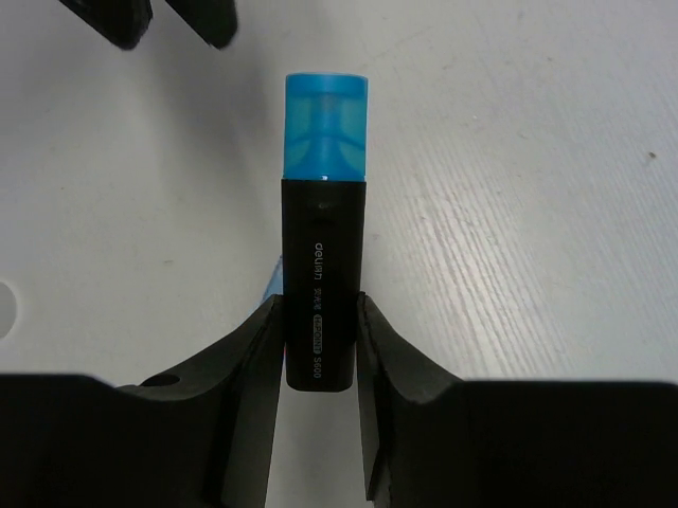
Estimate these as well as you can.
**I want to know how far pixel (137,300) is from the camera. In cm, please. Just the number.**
30.6

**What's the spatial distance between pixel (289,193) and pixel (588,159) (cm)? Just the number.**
22.1

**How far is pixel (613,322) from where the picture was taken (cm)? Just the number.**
24.9

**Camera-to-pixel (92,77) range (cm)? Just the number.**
33.3

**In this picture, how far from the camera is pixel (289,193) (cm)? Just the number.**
13.0

